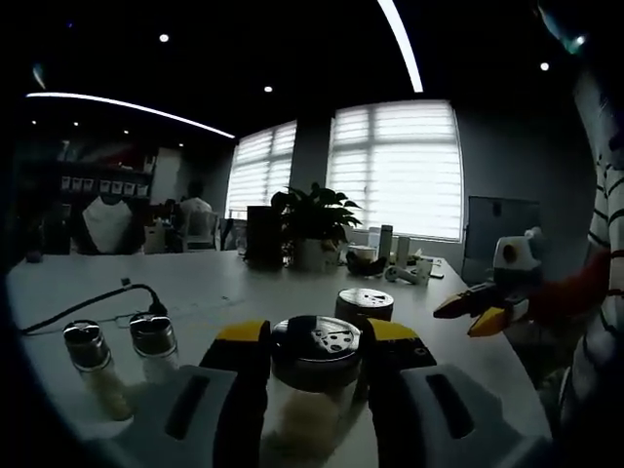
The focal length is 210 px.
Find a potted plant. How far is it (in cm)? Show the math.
Location: (315, 216)
Edge pixels: (283, 236), (353, 216)
Size in pixels = sqrt((353 - 283)^2 + (236 - 216)^2) = 73 px
Actual size ≈ 30.7 cm
Depth = focal length * actual size / size in pixels = 210 * 30.7 / 73 = 88.3 cm
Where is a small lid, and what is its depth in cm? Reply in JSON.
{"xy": [315, 348], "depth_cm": 9.2}
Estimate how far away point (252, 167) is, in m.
3.694
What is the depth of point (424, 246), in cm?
205.9
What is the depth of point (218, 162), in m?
4.333
